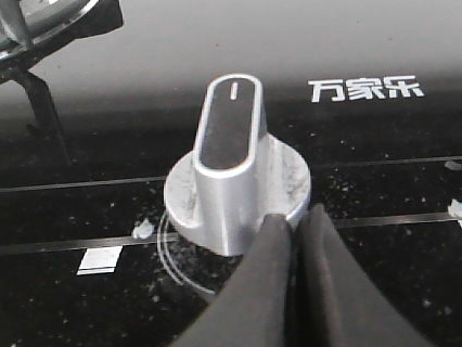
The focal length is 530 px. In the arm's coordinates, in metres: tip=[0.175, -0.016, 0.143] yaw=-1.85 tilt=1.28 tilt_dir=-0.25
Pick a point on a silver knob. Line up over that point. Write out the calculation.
Silver knob: pixel (233, 170)
Where the gripper would land: (299, 338)
Offset right in the picture ≈ -0.015 m
Offset up in the picture ≈ 0.019 m
Picture right, in the arm's axes = (cos(yaw), sin(yaw)) = (cos(-1.85), sin(-1.85)) = (-0.276, -0.961)
Picture up, in the arm's axes = (-sin(yaw), cos(yaw)) = (0.961, -0.276)
Move = offset right * picture right + offset up * picture up = -0.015 * (-0.276, -0.961) + 0.019 * (0.961, -0.276) = (0.022, 0.009) m
Target = tip + move = (0.175, -0.016) + (0.022, 0.009) = (0.197, -0.007) m
Distance to move = sqrt(0.022^2 + 0.009^2) = 0.024 m
Lined up to begin with (within 0.02 m)? 0.024 >= 0.02, so no
